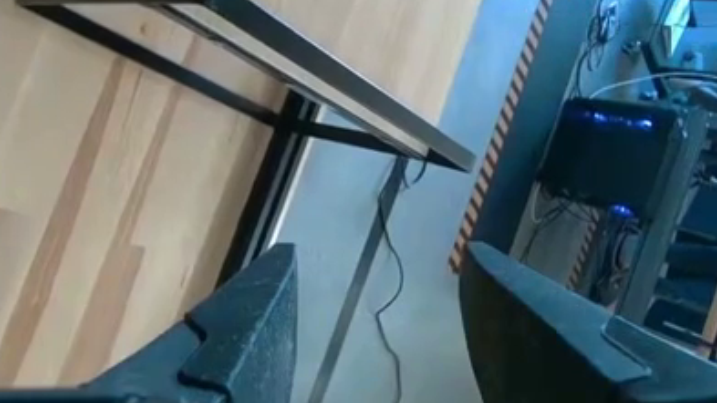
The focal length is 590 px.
Question: Report the depth value at point <259, 212>. Round it.
Answer: ~45 cm

Question: Need depth of point <272, 44> from the camera. Round it.
Answer: ~21 cm

Question: For this image, determine the depth of point <644, 92>. Round it.
Answer: ~345 cm

